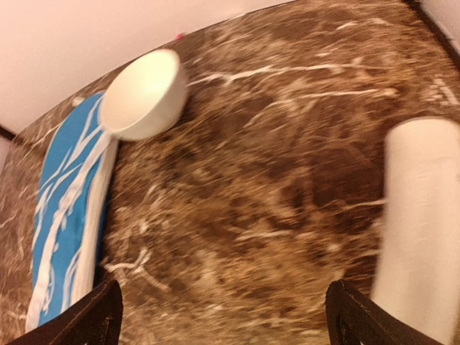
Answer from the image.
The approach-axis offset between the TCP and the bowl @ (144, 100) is 25.3 centimetres.
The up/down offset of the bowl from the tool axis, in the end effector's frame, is 4.3 centimetres up.
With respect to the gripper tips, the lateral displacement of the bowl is 10.5 centimetres to the left.
